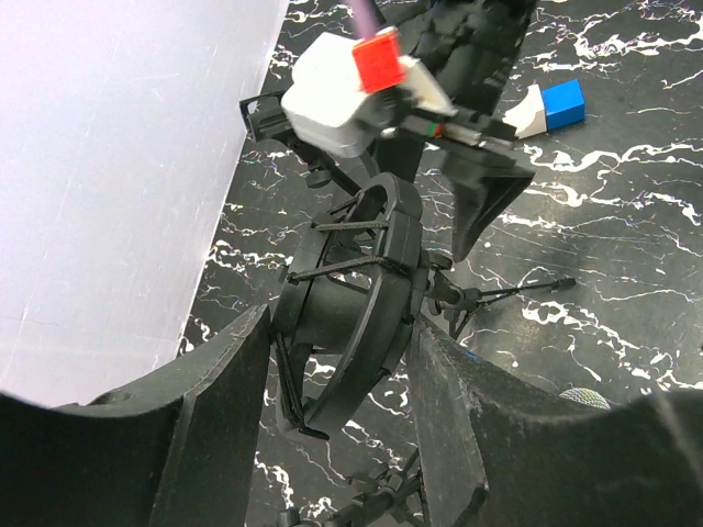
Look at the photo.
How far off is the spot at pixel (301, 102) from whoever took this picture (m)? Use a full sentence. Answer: Measured from the camera, the spot at pixel (301, 102) is 0.19 m away.
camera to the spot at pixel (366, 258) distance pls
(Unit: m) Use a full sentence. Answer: The range from the camera to the spot at pixel (366, 258) is 0.13 m.
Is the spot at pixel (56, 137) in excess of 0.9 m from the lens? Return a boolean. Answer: False
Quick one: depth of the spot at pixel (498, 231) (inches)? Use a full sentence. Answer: The spot at pixel (498, 231) sits 19 in from the camera.
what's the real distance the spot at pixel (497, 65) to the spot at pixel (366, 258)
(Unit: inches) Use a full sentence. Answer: The direct distance between the spot at pixel (497, 65) and the spot at pixel (366, 258) works out to 7 in.
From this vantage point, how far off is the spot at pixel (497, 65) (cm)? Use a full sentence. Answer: The estimated depth of the spot at pixel (497, 65) from the camera is 23 cm.
